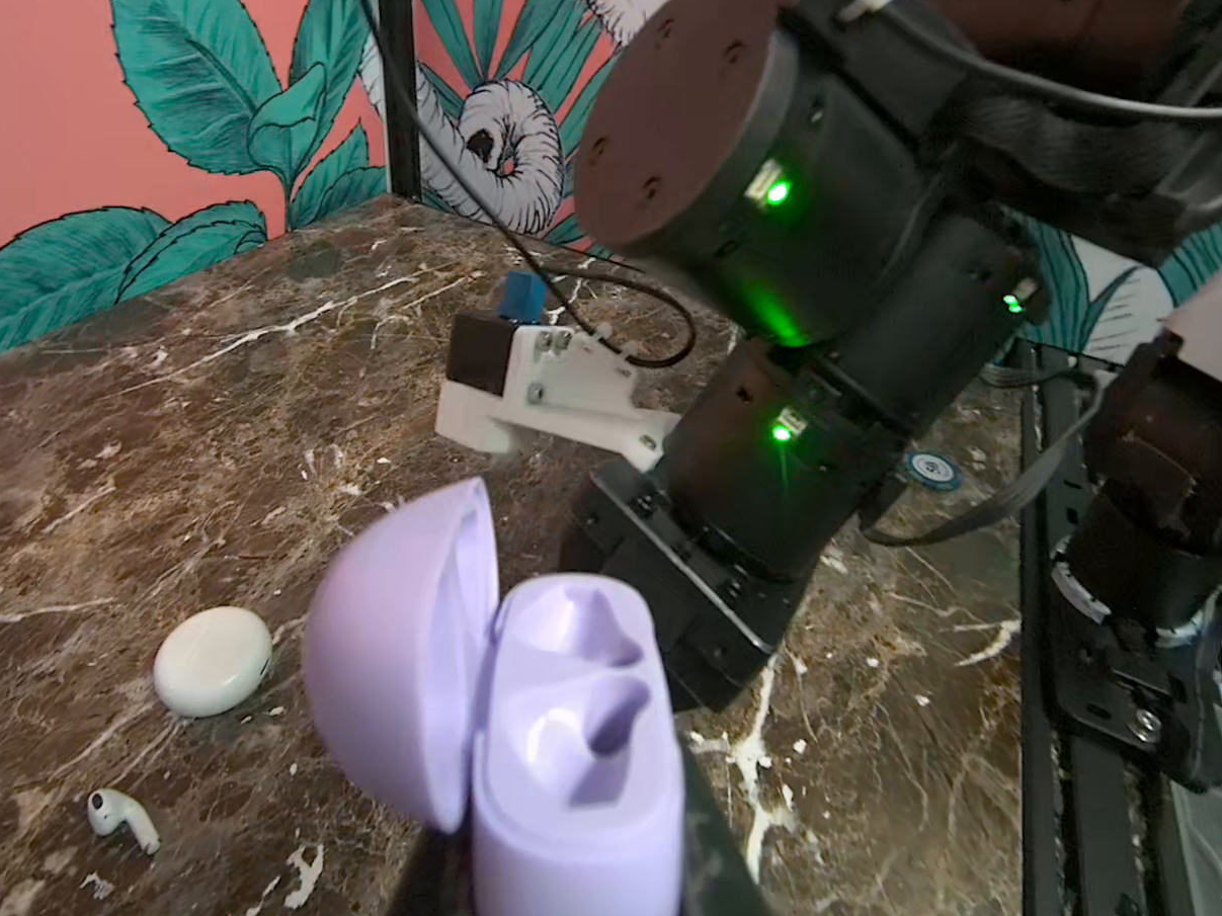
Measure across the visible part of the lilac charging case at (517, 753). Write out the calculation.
Real size ≈ 2.9 cm
Edge pixels: (424, 823), (656, 651)
Size in the image = √((656 − 424)² + (823 − 651)²) = 289 px
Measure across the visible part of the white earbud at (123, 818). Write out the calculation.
Real size ≈ 2.8 cm
Edge pixels: (87, 805), (157, 832)
Size in the image = √((157 − 87)² + (832 − 805)²) = 75 px
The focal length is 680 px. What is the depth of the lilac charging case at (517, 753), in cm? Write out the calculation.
Depth = focal length × real size ÷ size in the image = 680 × 2.9 ÷ 289 = 6.8 cm
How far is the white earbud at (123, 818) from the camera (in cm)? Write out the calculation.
Depth = focal length × real size ÷ size in the image = 680 × 2.8 ÷ 75 = 25.4 cm
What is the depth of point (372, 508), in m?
0.424
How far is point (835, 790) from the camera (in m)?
0.303
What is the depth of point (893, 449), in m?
0.186
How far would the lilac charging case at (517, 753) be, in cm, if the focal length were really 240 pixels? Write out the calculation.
Depth = focal length × real size ÷ size in the image = 240 × 2.9 ÷ 289 = 2.4 cm
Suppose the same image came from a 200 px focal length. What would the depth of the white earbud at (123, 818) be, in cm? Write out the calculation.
Depth = focal length × real size ÷ size in the image = 200 × 2.8 ÷ 75 = 7.5 cm
